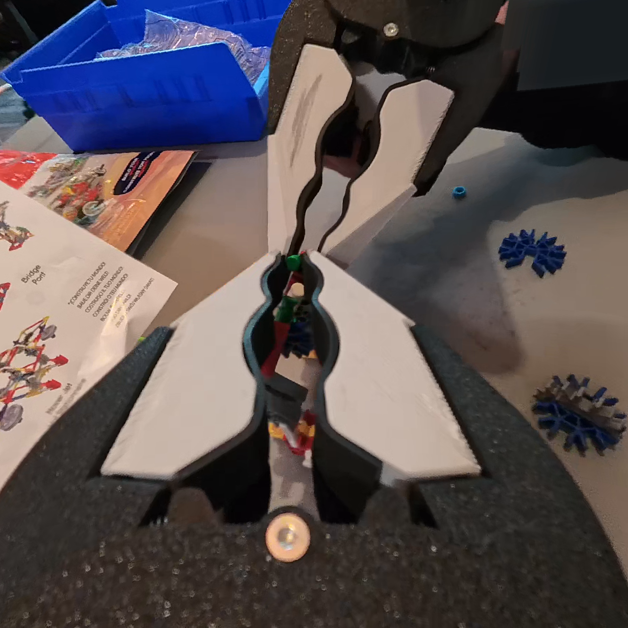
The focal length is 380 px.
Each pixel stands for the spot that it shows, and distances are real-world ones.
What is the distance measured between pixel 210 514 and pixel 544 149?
369mm

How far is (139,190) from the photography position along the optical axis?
0.352 m

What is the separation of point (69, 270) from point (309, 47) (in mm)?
144

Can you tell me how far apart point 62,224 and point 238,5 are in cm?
44.9

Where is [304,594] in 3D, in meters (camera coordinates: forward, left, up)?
(0.048, 0.001, -0.034)

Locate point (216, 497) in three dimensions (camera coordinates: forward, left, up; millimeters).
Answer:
(71, 18, -33)

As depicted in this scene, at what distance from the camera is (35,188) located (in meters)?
0.422

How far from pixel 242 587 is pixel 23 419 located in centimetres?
14.2

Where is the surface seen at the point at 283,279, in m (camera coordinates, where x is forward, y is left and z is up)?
(0.128, 0.011, 0.012)

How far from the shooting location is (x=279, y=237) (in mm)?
155

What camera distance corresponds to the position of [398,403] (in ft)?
0.253

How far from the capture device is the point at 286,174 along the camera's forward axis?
152 mm

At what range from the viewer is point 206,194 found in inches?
14.38

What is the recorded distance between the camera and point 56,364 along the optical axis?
15.5cm

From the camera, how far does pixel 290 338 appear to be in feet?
0.532

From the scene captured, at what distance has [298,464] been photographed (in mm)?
214

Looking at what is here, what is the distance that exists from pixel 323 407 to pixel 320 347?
35mm
